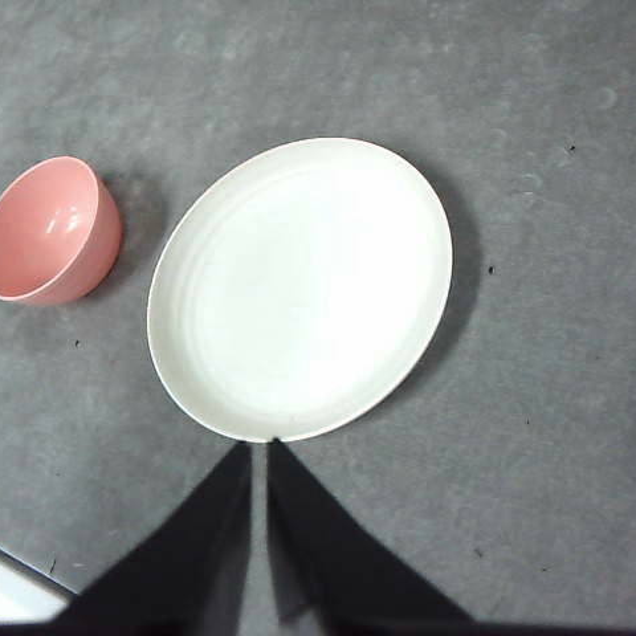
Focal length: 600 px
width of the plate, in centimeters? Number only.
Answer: 19.9
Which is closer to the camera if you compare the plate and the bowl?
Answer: plate
